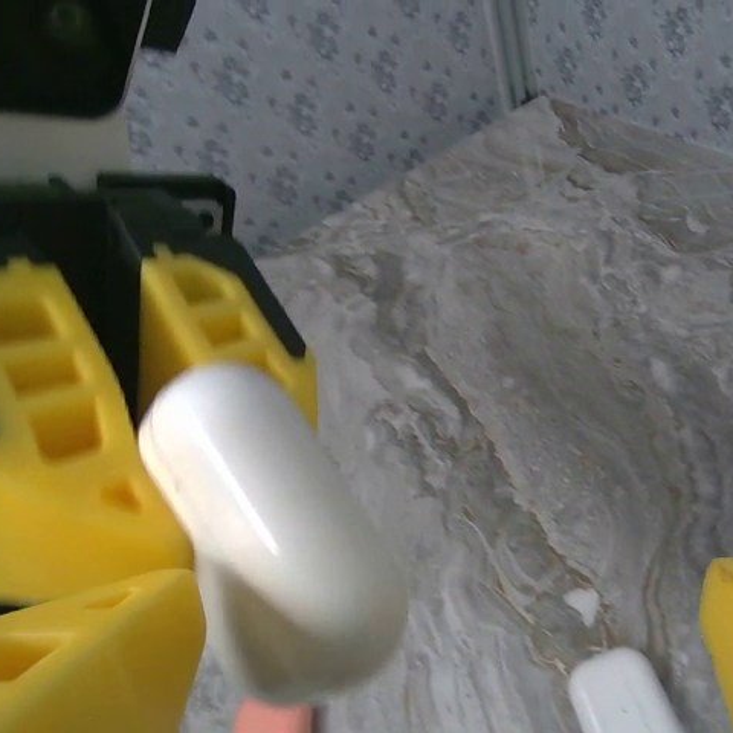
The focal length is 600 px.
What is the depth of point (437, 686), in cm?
33.2
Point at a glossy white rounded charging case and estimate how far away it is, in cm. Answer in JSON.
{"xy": [301, 587], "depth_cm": 8.8}
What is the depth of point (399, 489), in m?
0.427
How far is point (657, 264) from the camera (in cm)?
51.4
